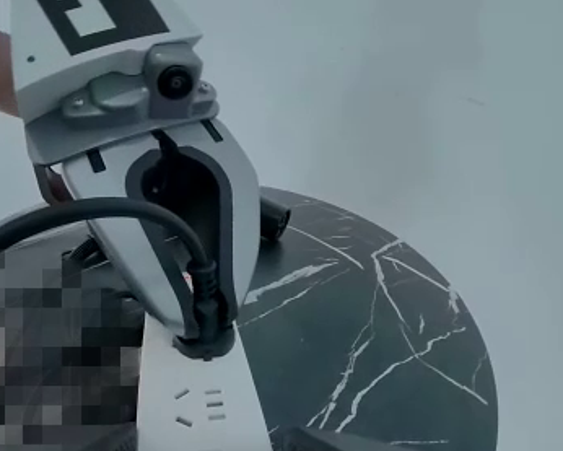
Question: Quick one: the black plug at (200, 311) nearer the lens than the strip at (194, 429)?
Answer: no

Question: Camera-to-point (44, 101) range? Use a full sentence.
Answer: Along the camera's viewing axis, point (44, 101) is 0.095 m out.

Question: How far from the camera would you say point (391, 303) is? Use a full sentence.
Answer: From the look of it, point (391, 303) is 0.246 m from the camera.

Question: Is point (135, 158) nearer the camera than point (342, 188), or is it the reverse? Use a full sentence.
Answer: Measured from the camera, the closer of point (135, 158) and point (342, 188) is point (135, 158).

